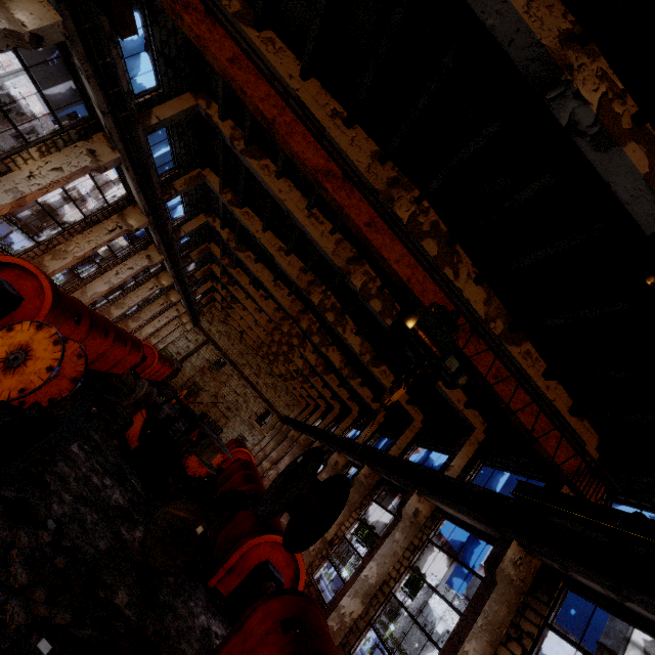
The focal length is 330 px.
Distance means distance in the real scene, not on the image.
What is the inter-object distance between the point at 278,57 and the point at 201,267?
73.7 ft

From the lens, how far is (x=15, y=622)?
418 centimetres

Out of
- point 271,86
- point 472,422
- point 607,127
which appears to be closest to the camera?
point 607,127

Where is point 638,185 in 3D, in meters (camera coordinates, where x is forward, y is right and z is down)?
(4.98, 4.73, -2.16)

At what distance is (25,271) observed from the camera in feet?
31.1

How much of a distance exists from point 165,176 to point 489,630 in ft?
65.5

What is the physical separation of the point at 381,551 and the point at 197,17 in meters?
15.9

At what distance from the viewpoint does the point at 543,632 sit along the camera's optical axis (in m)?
7.20

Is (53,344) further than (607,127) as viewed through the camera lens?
Yes

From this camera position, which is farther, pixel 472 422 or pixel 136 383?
pixel 136 383

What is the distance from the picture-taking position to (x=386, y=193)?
29.4ft

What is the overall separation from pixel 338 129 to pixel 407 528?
524 inches

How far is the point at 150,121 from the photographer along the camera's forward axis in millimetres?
11844

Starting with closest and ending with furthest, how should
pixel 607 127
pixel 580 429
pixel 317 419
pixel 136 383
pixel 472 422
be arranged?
1. pixel 607 127
2. pixel 580 429
3. pixel 472 422
4. pixel 136 383
5. pixel 317 419

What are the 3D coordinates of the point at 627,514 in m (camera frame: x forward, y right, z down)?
(6.89, 6.32, 3.93)

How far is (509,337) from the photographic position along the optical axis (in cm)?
934

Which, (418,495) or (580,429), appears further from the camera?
(418,495)

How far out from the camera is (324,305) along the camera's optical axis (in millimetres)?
17531

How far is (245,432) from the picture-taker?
133 feet

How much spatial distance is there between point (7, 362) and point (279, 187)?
9934 mm

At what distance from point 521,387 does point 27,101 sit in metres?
41.0

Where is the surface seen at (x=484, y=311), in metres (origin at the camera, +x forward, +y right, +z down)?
(9.23, 4.43, -0.45)

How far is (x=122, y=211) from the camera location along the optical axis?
1533 cm
